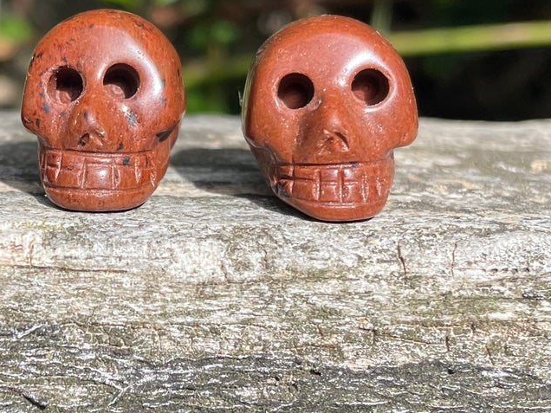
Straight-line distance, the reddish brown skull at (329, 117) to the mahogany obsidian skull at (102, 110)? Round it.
Looks like 3 cm.
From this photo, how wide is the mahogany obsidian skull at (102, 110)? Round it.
I'd say 2 cm.
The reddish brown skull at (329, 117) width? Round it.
roughly 2 cm
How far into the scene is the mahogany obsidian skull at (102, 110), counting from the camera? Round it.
Depth: 20 cm.
